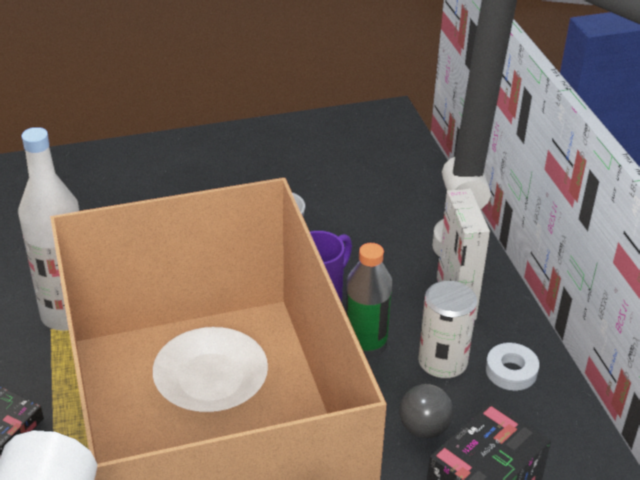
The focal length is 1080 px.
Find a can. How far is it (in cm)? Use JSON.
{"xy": [447, 329], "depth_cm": 137.0}
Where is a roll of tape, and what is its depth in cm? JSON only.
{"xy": [508, 375], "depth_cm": 141.4}
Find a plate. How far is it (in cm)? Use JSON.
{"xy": [210, 369], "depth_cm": 142.8}
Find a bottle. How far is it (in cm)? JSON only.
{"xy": [39, 226], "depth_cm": 136.9}
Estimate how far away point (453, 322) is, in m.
1.36
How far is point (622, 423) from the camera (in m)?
1.48
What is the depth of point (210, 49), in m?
3.51
